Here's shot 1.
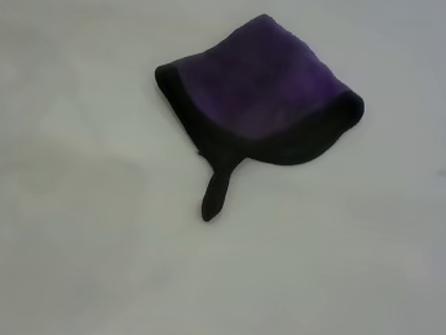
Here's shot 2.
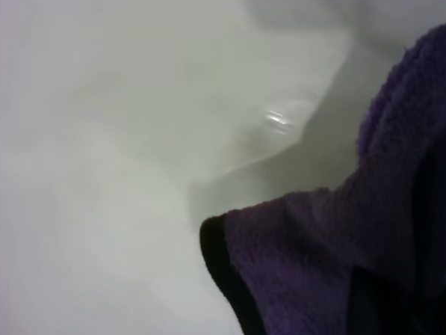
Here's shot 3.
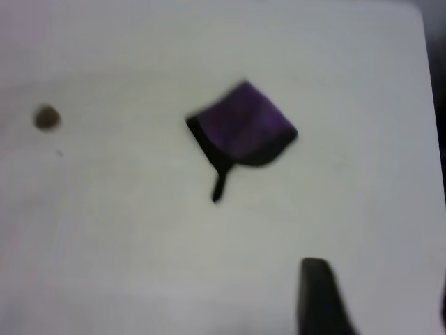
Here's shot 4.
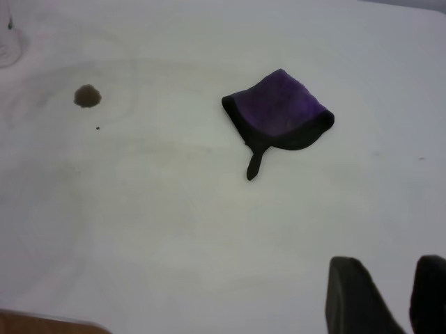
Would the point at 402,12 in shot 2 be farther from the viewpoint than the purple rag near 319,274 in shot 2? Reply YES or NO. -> YES
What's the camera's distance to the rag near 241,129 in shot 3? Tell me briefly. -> 0.574 m, roughly.
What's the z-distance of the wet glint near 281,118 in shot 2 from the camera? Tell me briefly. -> About 0.171 m.
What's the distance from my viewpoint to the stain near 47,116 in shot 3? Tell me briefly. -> Approximately 0.577 m.
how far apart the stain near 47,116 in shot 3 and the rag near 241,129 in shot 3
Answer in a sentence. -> My estimate is 0.263 m.
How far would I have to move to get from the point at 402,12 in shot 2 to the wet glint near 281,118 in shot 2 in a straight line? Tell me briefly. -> approx 0.054 m
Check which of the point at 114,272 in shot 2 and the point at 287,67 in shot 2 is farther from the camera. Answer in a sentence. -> That's the point at 114,272 in shot 2.
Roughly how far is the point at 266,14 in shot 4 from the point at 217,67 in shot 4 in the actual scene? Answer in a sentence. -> It's about 0.144 m.
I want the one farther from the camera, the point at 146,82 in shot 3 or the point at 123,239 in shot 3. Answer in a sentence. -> The point at 146,82 in shot 3, it's more distant.
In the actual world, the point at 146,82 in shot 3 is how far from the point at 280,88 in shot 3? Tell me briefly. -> Roughly 0.193 m in a straight line.
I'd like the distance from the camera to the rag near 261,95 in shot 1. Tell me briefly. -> Close to 0.584 m.
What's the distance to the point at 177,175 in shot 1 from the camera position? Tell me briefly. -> 0.553 m.
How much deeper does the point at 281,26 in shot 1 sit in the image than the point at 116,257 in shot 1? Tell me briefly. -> Approximately 0.114 m.
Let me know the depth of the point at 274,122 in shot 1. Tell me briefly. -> Depth: 0.572 m.
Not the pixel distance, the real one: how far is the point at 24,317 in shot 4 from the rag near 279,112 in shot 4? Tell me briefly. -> Roughly 0.389 m.
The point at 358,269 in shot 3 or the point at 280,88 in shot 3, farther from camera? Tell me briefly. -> The point at 280,88 in shot 3.
